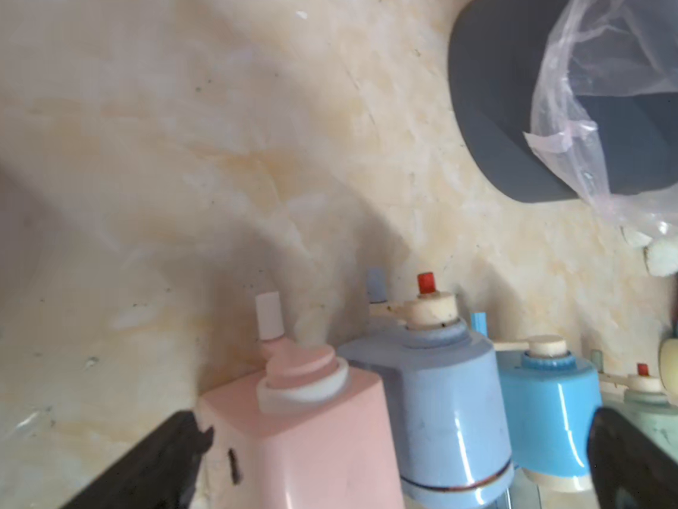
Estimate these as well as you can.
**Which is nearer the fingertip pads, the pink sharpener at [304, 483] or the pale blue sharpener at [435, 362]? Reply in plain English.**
That's the pink sharpener.

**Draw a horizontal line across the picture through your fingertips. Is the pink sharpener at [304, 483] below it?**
Yes.

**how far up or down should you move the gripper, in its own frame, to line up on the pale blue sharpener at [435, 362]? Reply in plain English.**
The gripper should go 5.1 cm down.

